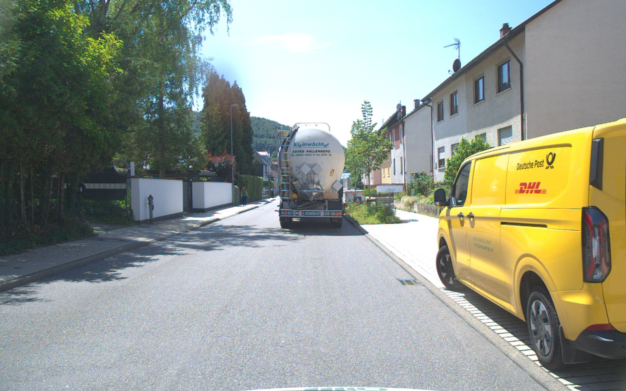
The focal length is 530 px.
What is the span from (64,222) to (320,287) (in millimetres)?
9213

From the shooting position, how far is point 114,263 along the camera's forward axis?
11.1 meters

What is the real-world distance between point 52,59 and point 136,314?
23.2ft

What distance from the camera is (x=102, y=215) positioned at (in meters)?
20.3

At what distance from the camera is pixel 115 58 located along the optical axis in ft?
47.2

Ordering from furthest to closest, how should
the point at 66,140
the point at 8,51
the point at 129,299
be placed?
the point at 66,140 → the point at 8,51 → the point at 129,299

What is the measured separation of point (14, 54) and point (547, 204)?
9872 millimetres

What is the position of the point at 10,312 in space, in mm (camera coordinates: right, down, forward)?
(-3871, 1449, 6633)

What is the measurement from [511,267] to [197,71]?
833 inches

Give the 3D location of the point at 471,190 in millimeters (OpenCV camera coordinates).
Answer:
(1951, -19, 6682)

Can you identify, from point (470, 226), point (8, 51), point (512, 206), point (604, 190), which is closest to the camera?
point (604, 190)

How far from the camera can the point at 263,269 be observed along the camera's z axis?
400 inches

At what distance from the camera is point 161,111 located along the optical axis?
103ft

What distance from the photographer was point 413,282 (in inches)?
348

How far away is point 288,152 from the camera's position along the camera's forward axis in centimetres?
1882

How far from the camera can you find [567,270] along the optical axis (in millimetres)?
4019

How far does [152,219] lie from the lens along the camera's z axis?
70.1 feet

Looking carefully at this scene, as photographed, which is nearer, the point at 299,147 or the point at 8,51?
the point at 8,51

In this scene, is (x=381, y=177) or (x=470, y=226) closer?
(x=470, y=226)

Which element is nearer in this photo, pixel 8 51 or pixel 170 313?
pixel 170 313

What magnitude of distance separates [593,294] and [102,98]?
1256 centimetres

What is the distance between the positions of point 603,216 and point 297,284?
17.6ft

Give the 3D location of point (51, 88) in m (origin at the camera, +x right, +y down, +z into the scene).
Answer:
(-5.80, -2.16, 11.45)
